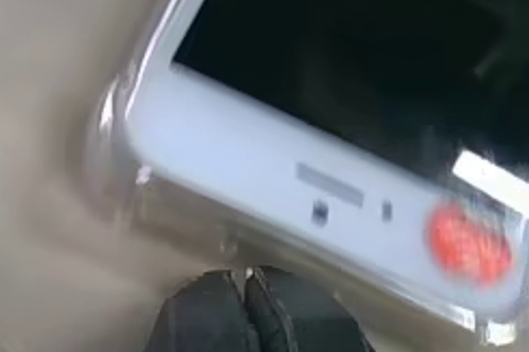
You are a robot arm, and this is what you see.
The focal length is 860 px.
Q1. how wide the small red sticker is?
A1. About 1.1 centimeters

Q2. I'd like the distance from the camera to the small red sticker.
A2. About 10.6 centimeters

